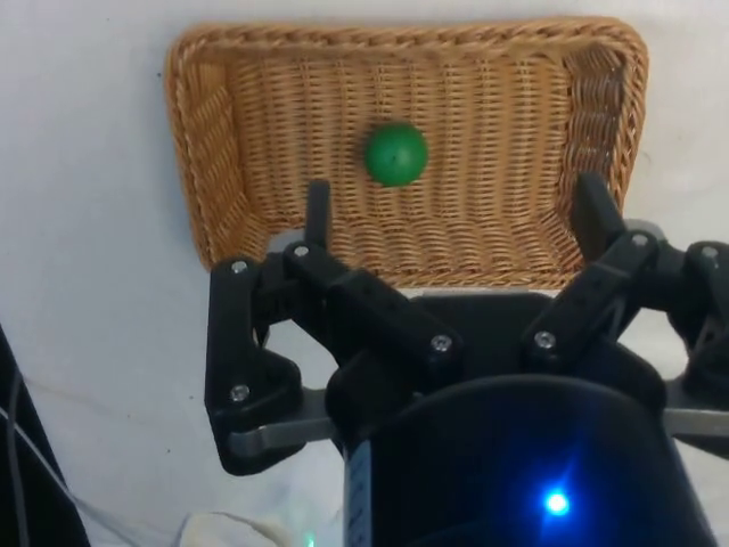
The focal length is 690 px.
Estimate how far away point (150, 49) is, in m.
0.473
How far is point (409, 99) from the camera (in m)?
0.484
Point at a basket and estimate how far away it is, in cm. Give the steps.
Position in the image: (522, 105)
Edge pixels: (179, 160), (636, 151)
Size in pixels = sqrt((636 - 179)^2 + (160 - 151)^2) = 457 px
True size ≈ 29.6 cm
Depth = focal length * true size / size in pixels = 690 * 29.6 / 457 = 44.7 cm
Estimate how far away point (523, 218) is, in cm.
54.0
